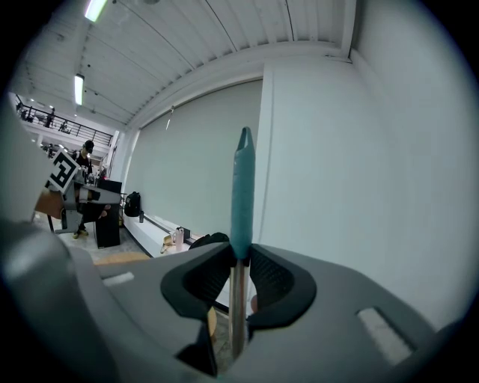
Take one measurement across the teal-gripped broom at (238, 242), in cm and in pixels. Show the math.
Physical size ~ 1.8 cm
Endpoints: (230, 242), (250, 243)
Size in pixels = sqrt((250 - 230)**2 + (243 - 242)**2) = 20 px
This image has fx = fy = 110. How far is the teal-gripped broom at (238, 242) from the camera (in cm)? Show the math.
Distance from the camera = focal length * physical size / size in pixels = 110 * 1.8 / 20 = 9.9 cm
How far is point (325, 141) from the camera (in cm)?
60.4
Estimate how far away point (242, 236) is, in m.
0.097
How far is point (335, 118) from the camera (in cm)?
58.1
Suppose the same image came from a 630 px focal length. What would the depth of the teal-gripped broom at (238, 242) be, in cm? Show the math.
Distance from the camera = focal length * physical size / size in pixels = 630 * 1.8 / 20 = 56.7 cm
